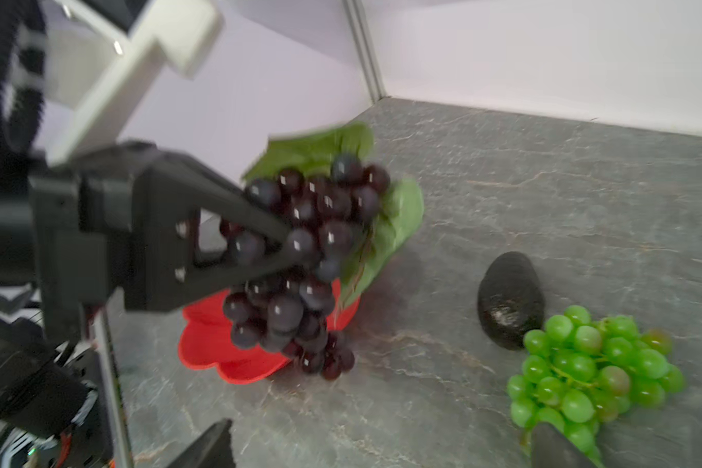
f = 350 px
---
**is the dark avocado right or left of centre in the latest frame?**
right

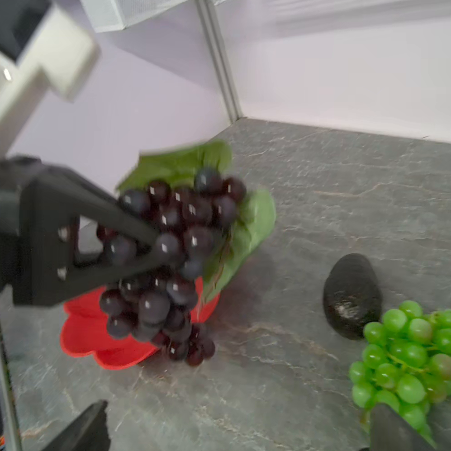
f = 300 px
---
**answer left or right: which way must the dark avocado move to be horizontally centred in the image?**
left

